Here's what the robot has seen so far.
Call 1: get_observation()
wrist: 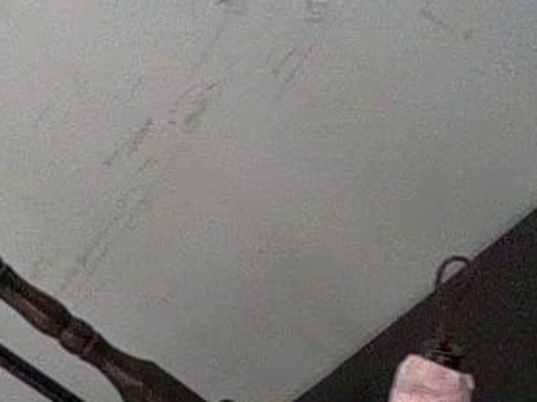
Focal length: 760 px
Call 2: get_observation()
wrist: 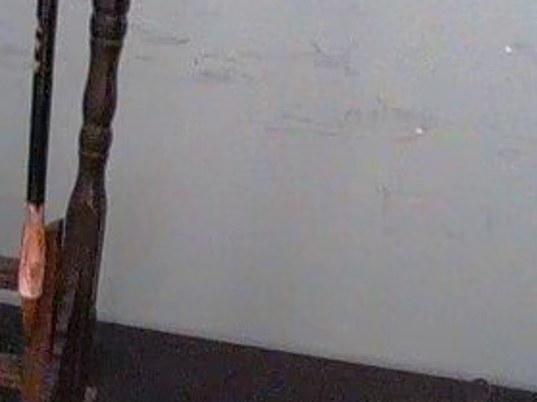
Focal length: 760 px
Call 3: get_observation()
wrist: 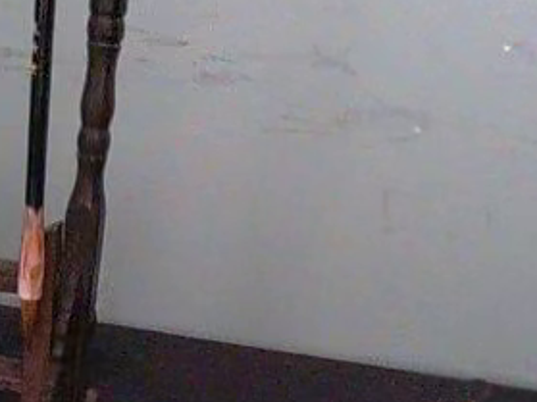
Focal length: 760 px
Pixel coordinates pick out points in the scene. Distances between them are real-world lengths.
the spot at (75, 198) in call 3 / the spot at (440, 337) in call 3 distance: 28 centimetres
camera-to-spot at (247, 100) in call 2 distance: 44 centimetres
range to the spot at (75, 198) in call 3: 29 centimetres
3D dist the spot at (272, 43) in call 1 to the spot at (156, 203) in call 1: 11 centimetres
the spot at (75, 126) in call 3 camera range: 45 centimetres
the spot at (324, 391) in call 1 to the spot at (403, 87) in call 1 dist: 19 centimetres
